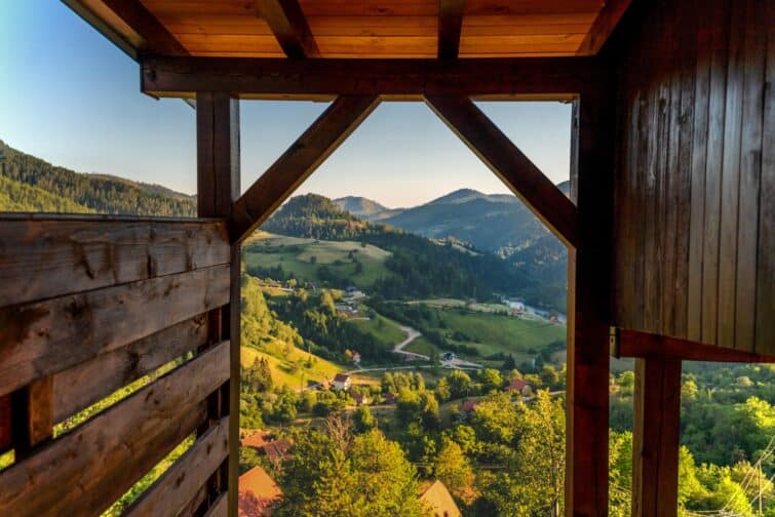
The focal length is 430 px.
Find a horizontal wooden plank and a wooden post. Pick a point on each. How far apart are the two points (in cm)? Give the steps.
Horizontal wooden plank: pixel (367, 75), depth ~ 212.1 cm
Wooden post: pixel (590, 307), depth ~ 210.3 cm
Gap in the image plane ~ 159.2 cm
Depth gap = 212.1 - 210.3 = 1.8 cm
Straight-line distance = sqrt(gap in the image plane**2 + depth gap**2) = sqrt(159.2**2 + 1.8**2) = 159.2 cm
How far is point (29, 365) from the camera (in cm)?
169.7
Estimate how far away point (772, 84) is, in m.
1.78
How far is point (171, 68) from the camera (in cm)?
211.4
